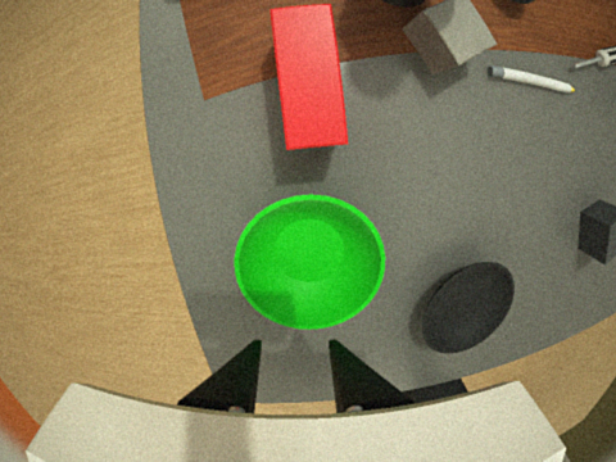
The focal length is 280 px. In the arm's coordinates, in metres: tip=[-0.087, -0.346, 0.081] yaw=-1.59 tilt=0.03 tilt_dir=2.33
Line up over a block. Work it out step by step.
Block: pixel (309, 76)
Spot straight below the gripper: (297, 260)
Error right in the picture ~ 0.007 m
Error up in the picture ~ 0.119 m
Picture right, in the arm's axes = (cos(yaw), sin(yaw)) = (cos(-1.59), sin(-1.59)) = (-0.019, -1.000)
Picture up, in the arm's axes = (-sin(yaw), cos(yaw)) = (1.000, -0.019)
Move = error right * picture right + error up * picture up = 0.007 * (-0.019, -1.000) + 0.119 * (1.000, -0.019) = (0.119, -0.009) m
Target = tip + move = (-0.087, -0.346) + (0.119, -0.009) = (0.032, -0.355) m
Distance to move = sqrt(0.119**2 + (-0.009)**2) = 0.119 m
Lined up before the move (within 0.02 m)? 0.119 >= 0.02, so no
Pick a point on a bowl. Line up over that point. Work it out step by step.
Bowl: pixel (309, 262)
Spot straight below the gripper: (297, 260)
Error right in the picture ~ 0.009 m
Error up in the picture ~ -0.002 m
Picture right, in the arm's axes = (cos(yaw), sin(yaw)) = (cos(-1.59), sin(-1.59)) = (-0.019, -1.000)
Picture up, in the arm's axes = (-sin(yaw), cos(yaw)) = (1.000, -0.019)
Move = error right * picture right + error up * picture up = 0.009 * (-0.019, -1.000) + (-0.002) * (1.000, -0.019) = (-0.002, -0.009) m
Target = tip + move = (-0.087, -0.346) + (-0.002, -0.009) = (-0.089, -0.355) m
Distance to move = sqrt((-0.002)**2 + (-0.009)**2) = 0.009 m
Lined up before the move (within 0.02 m)? 0.009 < 0.02, so yes
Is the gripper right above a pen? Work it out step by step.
Pen: pixel (529, 78)
Spot straight below the gripper: (297, 260)
Error right in the picture ~ 0.184 m
Error up in the picture ~ 0.154 m
Picture right, in the arm's axes = (cos(yaw), sin(yaw)) = (cos(-1.59), sin(-1.59)) = (-0.019, -1.000)
Picture up, in the arm's axes = (-sin(yaw), cos(yaw)) = (1.000, -0.019)
Move = error right * picture right + error up * picture up = 0.184 * (-0.019, -1.000) + 0.154 * (1.000, -0.019) = (0.151, -0.187) m
Target = tip + move = (-0.087, -0.346) + (0.151, -0.187) = (0.064, -0.533) m
Distance to move = sqrt(0.151**2 + (-0.187)**2) = 0.240 m
Lined up (within 0.02 m)? 0.240 >= 0.02, so no
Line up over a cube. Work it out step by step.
Cube: pixel (602, 231)
Spot straight below the gripper: (297, 260)
Error right in the picture ~ 0.303 m
Error up in the picture ~ 0.035 m
Picture right, in the arm's axes = (cos(yaw), sin(yaw)) = (cos(-1.59), sin(-1.59)) = (-0.019, -1.000)
Picture up, in the arm's axes = (-sin(yaw), cos(yaw)) = (1.000, -0.019)
Move = error right * picture right + error up * picture up = 0.303 * (-0.019, -1.000) + 0.035 * (1.000, -0.019) = (0.029, -0.304) m
Target = tip + move = (-0.087, -0.346) + (0.029, -0.304) = (-0.058, -0.650) m
Distance to move = sqrt(0.029**2 + (-0.304)**2) = 0.305 m
Lined up before the move (within 0.02 m)? 0.305 >= 0.02, so no
